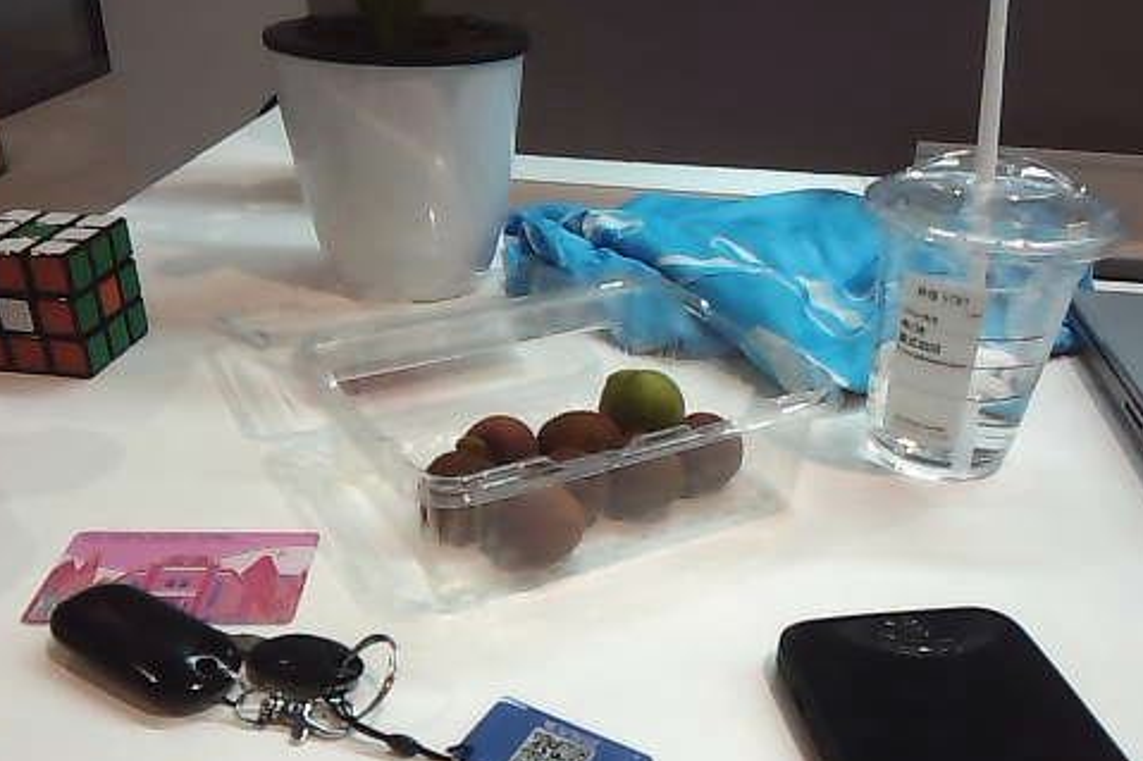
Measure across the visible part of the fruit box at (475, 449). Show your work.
True span ~ 21.4 cm
Opposite edges: (272, 467), (809, 420)
Span in the image = sqrt((809 - 272)**2 + (467 - 420)**2) = 539 px
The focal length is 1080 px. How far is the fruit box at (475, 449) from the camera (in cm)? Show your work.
Distance = focal length * true span / span in the image = 1080 * 21.4 / 539 = 42.9 cm
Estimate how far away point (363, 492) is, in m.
0.424
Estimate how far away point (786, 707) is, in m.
0.330
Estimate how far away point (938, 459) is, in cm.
44.5
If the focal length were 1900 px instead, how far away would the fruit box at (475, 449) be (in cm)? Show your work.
Distance = focal length * true span / span in the image = 1900 * 21.4 / 539 = 75.4 cm
